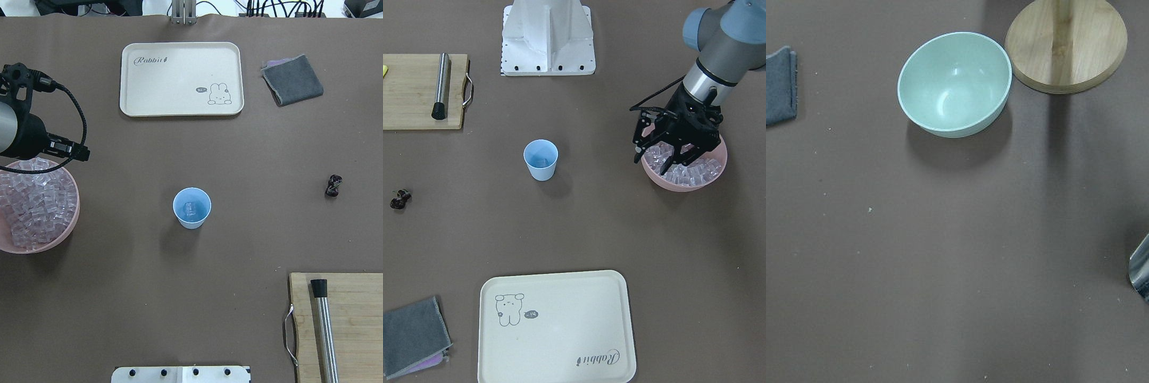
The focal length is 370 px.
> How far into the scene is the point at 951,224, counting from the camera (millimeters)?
about 425 millimetres
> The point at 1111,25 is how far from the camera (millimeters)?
about 444 millimetres
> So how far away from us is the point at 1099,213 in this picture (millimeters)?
about 389 millimetres
